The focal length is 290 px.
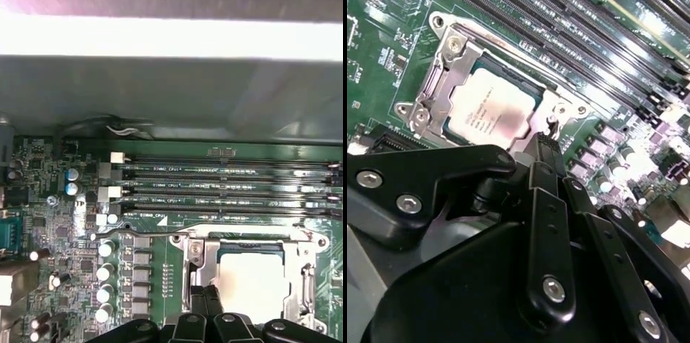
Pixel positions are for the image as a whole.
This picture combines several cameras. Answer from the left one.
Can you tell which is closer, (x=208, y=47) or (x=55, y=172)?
(x=208, y=47)

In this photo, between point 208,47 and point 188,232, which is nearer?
point 208,47

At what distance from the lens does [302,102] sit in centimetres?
10.0

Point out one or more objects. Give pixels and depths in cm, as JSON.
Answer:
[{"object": "capacitors", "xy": [106, 272], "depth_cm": 18.2}, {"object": "thin locking lever", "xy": [148, 234], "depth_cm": 16.9}]

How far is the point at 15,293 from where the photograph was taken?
0.556 feet

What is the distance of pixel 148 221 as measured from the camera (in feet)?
0.62

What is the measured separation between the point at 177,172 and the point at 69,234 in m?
0.08

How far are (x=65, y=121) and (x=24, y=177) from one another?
0.224ft

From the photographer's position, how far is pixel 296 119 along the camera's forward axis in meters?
0.13

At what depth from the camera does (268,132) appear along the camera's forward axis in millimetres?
158

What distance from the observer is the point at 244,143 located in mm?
187

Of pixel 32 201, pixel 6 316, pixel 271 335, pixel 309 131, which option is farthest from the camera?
pixel 32 201

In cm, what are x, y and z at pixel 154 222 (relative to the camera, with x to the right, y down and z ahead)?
(-1.1, 3.3, 18.9)

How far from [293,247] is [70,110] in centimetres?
14.9

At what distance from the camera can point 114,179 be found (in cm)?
17.3

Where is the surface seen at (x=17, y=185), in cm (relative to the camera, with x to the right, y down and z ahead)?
(-9.9, 0.9, 19.2)

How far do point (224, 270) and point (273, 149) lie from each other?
83 millimetres

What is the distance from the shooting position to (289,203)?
0.596ft
